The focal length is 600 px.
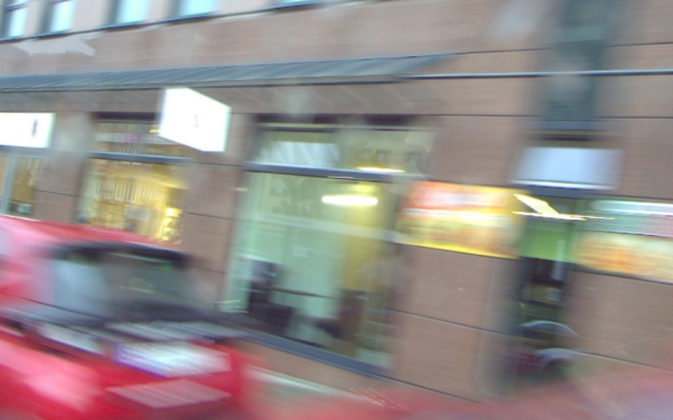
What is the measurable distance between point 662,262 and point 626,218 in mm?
456

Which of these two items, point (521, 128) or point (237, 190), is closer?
point (521, 128)

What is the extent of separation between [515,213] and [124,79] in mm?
5366

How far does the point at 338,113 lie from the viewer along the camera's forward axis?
7.01m

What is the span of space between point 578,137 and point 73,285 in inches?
184

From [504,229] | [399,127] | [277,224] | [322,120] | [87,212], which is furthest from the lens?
[87,212]

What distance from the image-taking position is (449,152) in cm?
611

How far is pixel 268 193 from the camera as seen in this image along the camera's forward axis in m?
8.89

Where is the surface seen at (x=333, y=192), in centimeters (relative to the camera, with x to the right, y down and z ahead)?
(-3, -23, 883)

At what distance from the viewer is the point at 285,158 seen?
9.13 metres

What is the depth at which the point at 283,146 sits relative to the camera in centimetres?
905

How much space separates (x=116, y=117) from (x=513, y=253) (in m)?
6.70

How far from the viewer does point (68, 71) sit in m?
10.4

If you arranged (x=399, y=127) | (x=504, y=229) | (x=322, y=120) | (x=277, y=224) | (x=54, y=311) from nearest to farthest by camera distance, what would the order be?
(x=54, y=311) → (x=504, y=229) → (x=399, y=127) → (x=322, y=120) → (x=277, y=224)

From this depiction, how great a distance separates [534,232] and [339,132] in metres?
7.44

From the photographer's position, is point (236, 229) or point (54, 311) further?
point (236, 229)

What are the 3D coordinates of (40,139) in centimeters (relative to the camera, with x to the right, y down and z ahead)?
(-504, -113, 1062)

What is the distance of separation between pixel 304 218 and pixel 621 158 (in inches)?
193

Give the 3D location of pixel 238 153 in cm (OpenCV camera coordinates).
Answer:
(-125, -68, 786)

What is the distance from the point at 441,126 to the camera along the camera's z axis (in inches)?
245

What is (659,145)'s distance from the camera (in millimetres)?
5024

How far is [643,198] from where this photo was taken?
5020mm
